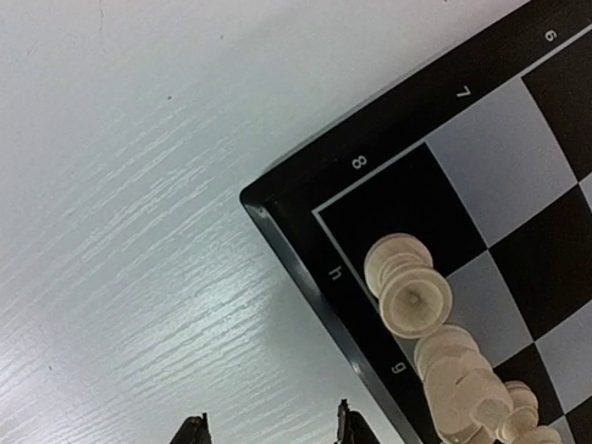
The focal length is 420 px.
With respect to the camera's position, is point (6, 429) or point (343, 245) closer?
point (343, 245)

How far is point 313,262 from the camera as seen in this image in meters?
0.104

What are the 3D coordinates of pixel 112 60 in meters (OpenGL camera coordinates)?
(-0.058, 0.052, -0.118)

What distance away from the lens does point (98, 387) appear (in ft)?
0.446

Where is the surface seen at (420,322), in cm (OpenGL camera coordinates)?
(2.3, -1.8, -7.3)

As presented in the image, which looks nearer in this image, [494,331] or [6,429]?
[494,331]

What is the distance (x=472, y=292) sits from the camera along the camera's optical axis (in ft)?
0.330

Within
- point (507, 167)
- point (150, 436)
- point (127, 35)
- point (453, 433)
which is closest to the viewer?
point (453, 433)

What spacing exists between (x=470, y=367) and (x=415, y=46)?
84mm

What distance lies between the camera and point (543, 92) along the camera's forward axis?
9.2 cm

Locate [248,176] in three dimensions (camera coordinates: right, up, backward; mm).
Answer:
(-13, 13, -118)

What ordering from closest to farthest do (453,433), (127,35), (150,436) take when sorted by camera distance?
(453,433)
(127,35)
(150,436)

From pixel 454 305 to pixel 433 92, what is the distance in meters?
0.054

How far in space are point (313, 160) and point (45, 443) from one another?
0.168 metres

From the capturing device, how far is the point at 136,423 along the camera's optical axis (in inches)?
5.37

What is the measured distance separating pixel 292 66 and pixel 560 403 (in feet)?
0.420

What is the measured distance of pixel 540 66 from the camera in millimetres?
91

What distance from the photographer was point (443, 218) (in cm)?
9.9

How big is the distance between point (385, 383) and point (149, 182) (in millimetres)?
90

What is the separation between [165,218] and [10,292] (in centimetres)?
7.7

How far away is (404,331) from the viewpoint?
73mm

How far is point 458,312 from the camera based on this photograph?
0.102 metres

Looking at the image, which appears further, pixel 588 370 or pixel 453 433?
pixel 588 370
